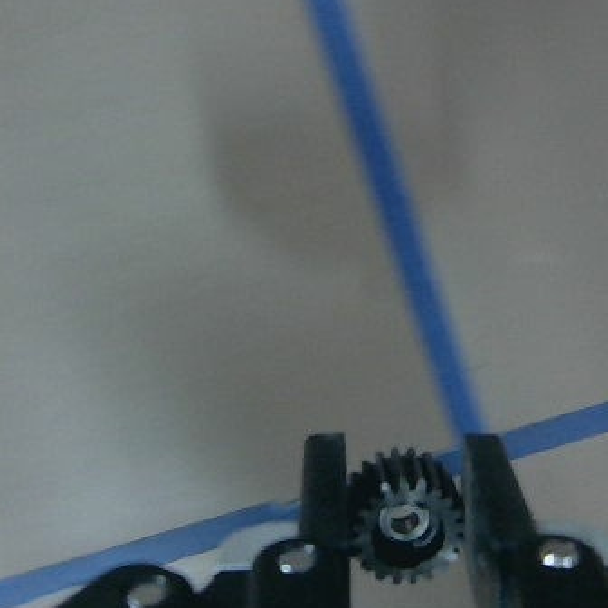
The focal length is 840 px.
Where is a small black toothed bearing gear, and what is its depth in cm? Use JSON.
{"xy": [402, 494], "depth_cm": 14.3}
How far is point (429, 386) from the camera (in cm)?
23.5
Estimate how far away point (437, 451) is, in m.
0.239
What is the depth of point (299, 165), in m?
0.220
